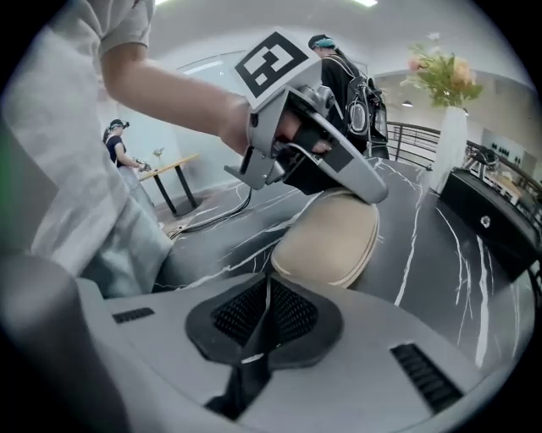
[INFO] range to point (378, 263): 110 millimeters
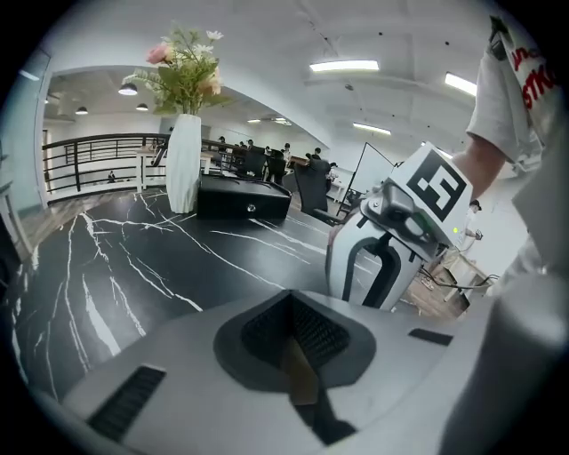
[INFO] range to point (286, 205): 390 millimeters
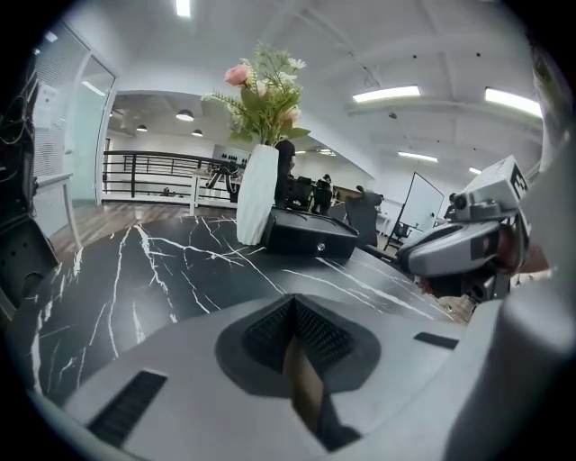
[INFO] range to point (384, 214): 4583 millimeters
